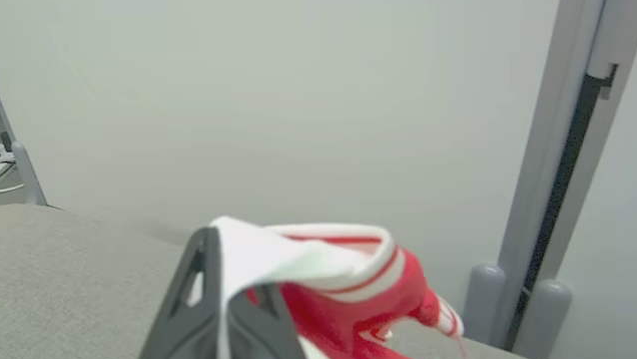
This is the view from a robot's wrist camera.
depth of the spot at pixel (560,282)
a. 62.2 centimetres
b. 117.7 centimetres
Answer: a
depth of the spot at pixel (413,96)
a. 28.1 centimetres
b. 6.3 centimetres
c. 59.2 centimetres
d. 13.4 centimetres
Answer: c
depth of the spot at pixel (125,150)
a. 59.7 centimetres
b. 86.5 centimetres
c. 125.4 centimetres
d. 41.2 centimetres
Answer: b
